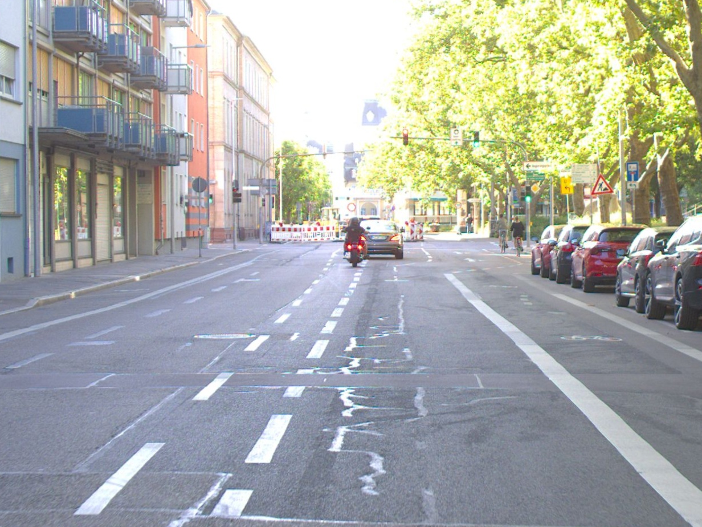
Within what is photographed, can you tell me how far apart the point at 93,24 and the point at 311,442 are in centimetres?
4257

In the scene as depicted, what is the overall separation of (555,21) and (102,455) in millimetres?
60360

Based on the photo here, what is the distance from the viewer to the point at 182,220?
78708 millimetres

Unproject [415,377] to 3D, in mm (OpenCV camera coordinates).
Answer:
(589, 1039, 17840)

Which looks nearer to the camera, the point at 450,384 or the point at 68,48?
the point at 450,384

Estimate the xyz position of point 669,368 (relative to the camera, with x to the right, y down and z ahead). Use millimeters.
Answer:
(3129, 1030, 19121)

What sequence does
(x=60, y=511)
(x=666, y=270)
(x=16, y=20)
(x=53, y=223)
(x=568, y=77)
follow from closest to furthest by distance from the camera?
(x=60, y=511)
(x=666, y=270)
(x=16, y=20)
(x=53, y=223)
(x=568, y=77)

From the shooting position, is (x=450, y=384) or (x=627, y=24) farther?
(x=627, y=24)

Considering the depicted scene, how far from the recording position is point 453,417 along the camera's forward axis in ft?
47.4

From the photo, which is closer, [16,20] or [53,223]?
[16,20]

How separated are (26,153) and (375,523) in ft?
130

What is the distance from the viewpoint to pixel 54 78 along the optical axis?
164ft

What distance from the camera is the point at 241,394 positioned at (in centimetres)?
1604

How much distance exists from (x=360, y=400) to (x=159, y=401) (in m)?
1.60

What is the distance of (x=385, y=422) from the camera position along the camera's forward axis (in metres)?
13.9

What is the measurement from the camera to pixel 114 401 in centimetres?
1560

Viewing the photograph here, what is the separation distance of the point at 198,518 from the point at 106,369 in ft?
29.4

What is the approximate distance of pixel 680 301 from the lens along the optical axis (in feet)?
98.6

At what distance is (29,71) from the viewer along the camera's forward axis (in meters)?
48.7

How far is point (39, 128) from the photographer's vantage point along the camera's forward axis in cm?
4900

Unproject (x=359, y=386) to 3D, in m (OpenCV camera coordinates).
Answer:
(0.08, 1.05, 16.80)

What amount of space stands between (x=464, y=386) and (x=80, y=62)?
41.0 m

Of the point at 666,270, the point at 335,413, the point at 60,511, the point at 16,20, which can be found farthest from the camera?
the point at 16,20
